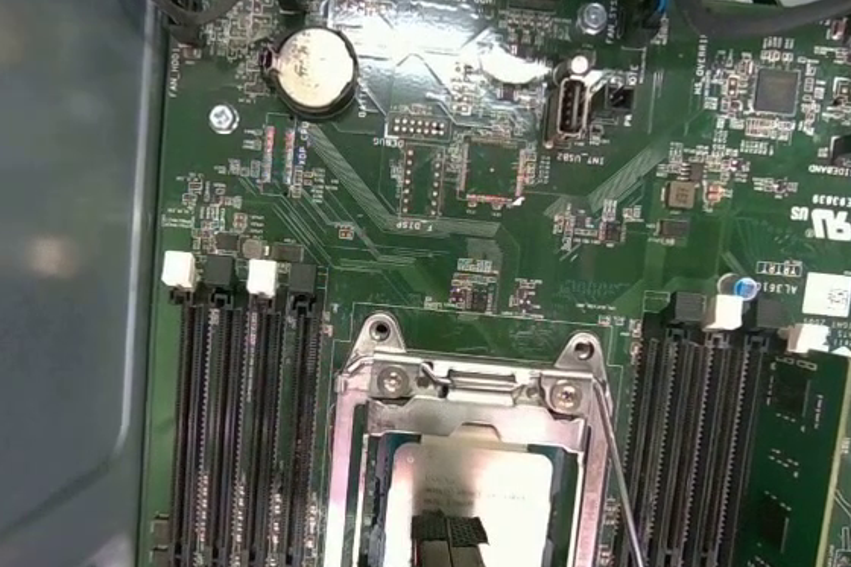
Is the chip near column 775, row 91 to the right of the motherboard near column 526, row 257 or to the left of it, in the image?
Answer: right
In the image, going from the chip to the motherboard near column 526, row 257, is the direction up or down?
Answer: down
